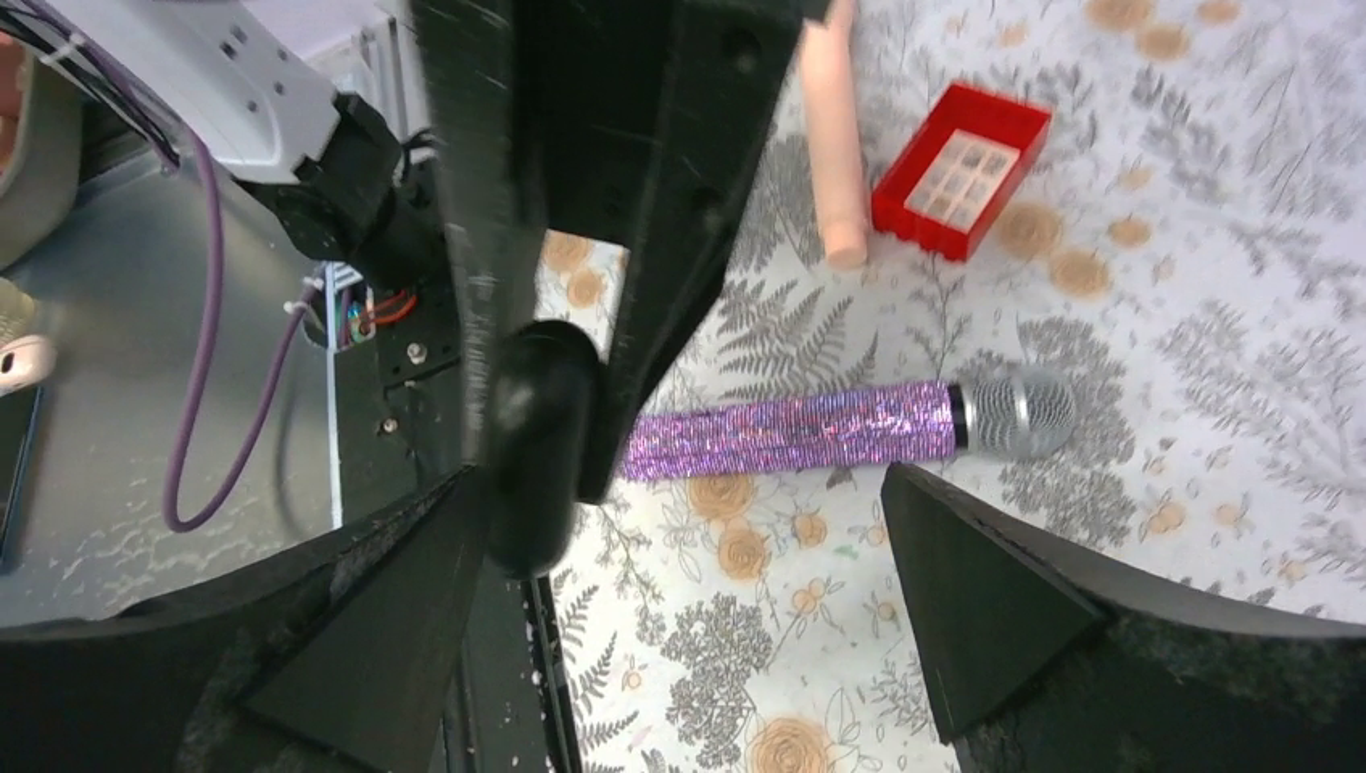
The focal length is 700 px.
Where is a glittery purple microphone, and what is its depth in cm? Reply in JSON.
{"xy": [1002, 417], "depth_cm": 33.3}
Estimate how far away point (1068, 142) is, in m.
0.43
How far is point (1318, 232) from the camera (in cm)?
36.9
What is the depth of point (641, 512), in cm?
41.3
